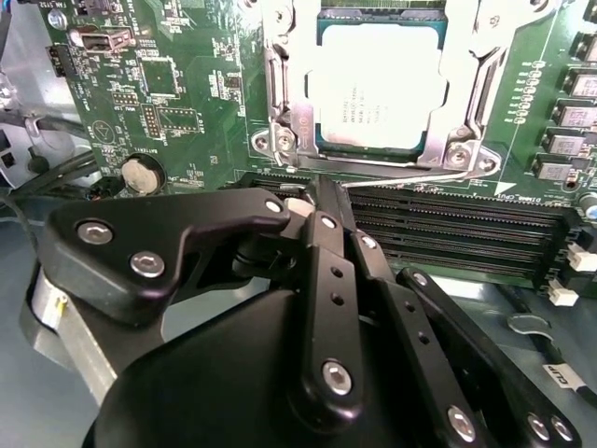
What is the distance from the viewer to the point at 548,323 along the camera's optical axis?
0.536ft

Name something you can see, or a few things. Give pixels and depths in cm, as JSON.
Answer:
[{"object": "green motherboard", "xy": [178, 84], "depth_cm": 16.1}, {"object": "metal-framed socket", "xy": [281, 104], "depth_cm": 14.8}]

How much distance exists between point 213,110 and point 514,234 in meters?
0.14

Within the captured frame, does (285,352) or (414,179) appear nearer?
(285,352)

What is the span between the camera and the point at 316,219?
0.12 meters

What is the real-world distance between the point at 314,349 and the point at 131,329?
1.39 inches

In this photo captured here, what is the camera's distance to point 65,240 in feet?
0.23

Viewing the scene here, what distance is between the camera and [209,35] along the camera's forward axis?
0.14 metres

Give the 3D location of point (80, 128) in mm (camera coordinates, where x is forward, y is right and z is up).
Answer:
(208, -123, 53)

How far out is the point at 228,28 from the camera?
0.14m

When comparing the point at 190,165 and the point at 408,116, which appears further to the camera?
the point at 190,165

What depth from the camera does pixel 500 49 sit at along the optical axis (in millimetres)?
121

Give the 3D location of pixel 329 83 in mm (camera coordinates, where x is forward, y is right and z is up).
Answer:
(137, 12, 51)

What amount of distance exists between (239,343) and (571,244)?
14.2 centimetres

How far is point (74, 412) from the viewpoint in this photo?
0.456 feet

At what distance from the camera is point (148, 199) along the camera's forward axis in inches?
3.60

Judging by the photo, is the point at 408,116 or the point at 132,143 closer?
the point at 408,116

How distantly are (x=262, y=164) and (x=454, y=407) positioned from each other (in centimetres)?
12.9
